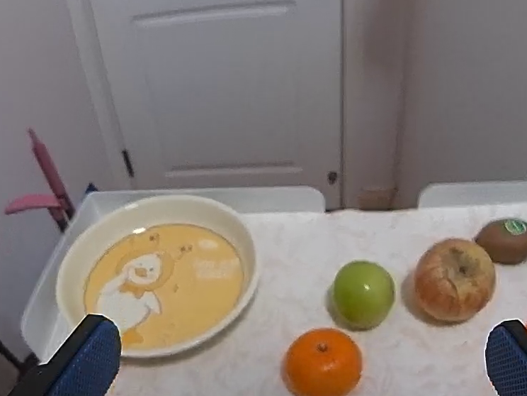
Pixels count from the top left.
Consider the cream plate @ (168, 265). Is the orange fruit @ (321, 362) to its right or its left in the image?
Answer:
right
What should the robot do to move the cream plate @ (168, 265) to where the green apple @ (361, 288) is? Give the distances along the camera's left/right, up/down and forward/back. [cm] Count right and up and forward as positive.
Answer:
+18.1, -0.4, -7.4
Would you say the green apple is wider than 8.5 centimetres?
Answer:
No
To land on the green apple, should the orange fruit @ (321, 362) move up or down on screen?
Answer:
up
